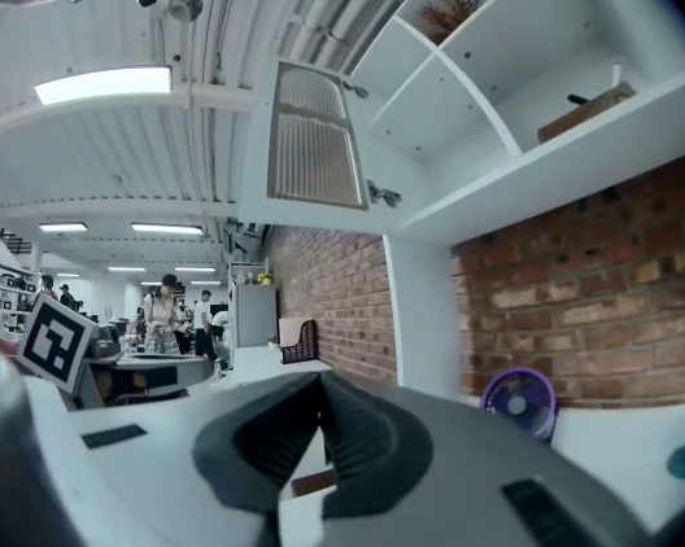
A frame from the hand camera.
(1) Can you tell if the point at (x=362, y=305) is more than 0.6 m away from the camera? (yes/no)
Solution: yes
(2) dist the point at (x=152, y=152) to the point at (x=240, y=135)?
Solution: ~1.12 m
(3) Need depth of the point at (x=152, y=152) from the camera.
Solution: About 1.40 m from the camera.
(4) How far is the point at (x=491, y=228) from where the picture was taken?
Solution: Around 0.42 m.
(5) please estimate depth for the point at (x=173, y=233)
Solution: It's 3.28 m away.
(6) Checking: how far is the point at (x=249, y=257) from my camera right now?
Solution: Roughly 3.94 m from the viewpoint.
